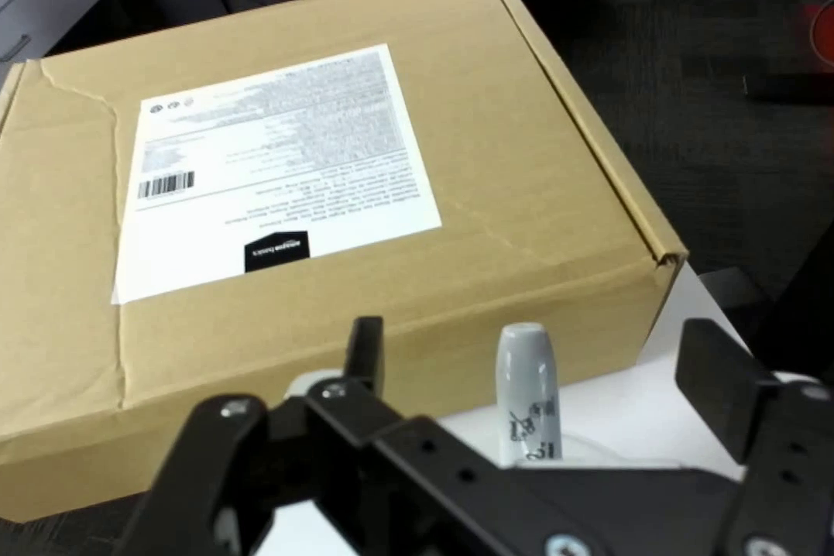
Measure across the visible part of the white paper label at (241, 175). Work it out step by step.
Actual size: about 13.7 cm
Edge pixels: (126, 203), (412, 135)
Apparent size = sqrt((412 - 126)^2 + (203 - 135)^2) = 294 px
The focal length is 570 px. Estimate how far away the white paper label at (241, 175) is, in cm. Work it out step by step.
Depth = focal length * actual size / apparent size = 570 * 13.7 / 294 = 26.6 cm
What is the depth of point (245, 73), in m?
0.315
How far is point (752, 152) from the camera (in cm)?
118.1
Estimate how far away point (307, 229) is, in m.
0.242
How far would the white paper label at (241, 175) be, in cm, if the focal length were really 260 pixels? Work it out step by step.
Depth = focal length * actual size / apparent size = 260 * 13.7 / 294 = 12.1 cm
